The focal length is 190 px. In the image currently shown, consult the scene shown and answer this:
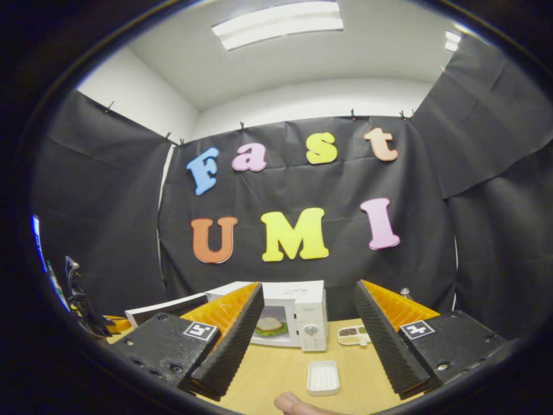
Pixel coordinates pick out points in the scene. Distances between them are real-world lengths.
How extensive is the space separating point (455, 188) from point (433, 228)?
289 mm

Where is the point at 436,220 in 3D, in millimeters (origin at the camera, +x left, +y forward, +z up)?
(-873, 723, -78)

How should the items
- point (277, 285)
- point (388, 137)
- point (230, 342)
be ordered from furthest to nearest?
point (388, 137), point (277, 285), point (230, 342)

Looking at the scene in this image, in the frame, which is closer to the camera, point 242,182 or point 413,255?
point 413,255

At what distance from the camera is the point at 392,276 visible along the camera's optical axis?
753mm

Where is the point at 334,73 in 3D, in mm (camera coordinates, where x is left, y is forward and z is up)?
(-625, 1612, 1901)

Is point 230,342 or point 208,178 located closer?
point 230,342

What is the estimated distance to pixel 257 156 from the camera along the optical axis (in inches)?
45.43

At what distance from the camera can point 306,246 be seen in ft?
3.074

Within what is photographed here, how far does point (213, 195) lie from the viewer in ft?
3.685

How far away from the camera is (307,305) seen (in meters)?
0.458

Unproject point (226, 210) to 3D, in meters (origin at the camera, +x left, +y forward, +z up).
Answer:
(0.302, 1.083, -0.021)

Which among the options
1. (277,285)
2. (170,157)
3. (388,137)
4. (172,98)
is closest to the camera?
(277,285)

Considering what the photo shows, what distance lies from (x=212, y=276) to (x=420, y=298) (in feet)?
3.908

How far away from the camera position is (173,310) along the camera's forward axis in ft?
1.340

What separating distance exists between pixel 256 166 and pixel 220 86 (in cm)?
172.6

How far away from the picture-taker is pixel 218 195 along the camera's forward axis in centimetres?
112.0

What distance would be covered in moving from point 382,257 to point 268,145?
3.403ft

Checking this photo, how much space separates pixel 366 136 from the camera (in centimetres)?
100.0

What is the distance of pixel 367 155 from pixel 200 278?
130.0 centimetres

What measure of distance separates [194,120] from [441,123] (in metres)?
2.639

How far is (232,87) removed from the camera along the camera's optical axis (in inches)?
72.72
